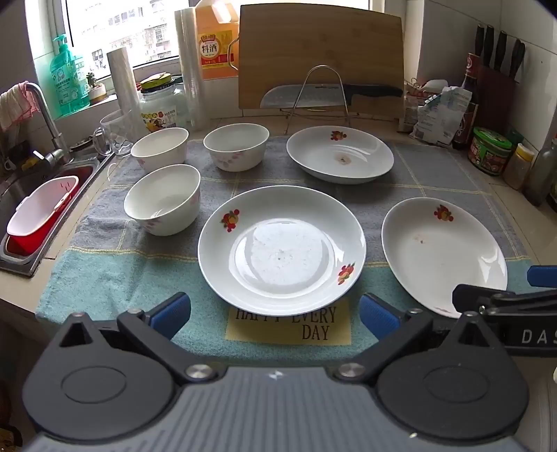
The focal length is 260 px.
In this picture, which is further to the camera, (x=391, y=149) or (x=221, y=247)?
(x=391, y=149)

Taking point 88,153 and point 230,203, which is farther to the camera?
point 88,153

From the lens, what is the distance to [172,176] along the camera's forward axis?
1.116ft

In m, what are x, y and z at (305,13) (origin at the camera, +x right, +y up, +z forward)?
(0.062, 0.453, 0.386)

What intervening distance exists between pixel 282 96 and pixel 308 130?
0.313 ft

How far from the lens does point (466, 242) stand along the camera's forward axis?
11.11 inches

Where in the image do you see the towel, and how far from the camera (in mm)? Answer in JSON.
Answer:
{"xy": [114, 271], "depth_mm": 280}

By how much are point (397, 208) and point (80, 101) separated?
2.875ft

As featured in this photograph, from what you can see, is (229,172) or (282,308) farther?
(229,172)

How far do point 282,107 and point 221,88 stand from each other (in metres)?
0.179

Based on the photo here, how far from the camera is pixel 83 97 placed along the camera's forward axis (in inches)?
21.38

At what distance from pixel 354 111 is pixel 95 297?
1.813 ft

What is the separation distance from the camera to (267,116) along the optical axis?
582 mm

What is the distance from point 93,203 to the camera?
0.376m

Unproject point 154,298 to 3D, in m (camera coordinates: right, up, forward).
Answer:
(-0.131, -0.070, 0.254)

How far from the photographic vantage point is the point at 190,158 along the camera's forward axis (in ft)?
1.461

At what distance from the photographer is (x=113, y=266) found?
28.6cm

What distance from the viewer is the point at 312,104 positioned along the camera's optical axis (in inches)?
18.51
